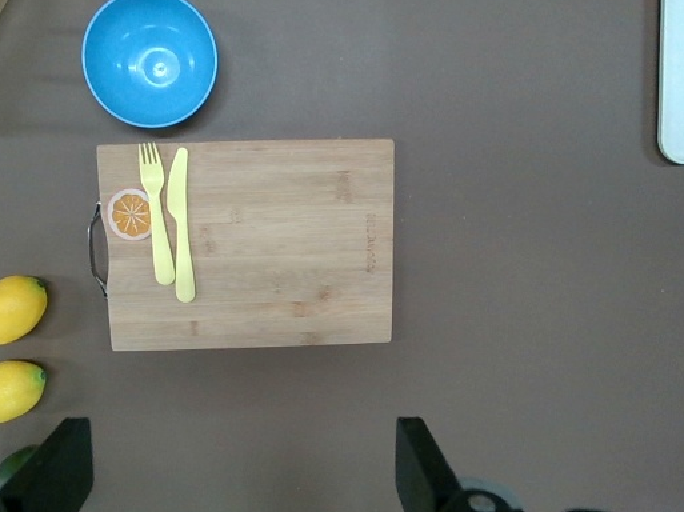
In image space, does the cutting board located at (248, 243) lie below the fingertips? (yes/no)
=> No.
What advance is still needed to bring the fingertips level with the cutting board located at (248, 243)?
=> 0.422 meters.
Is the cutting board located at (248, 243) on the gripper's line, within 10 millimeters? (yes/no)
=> No.
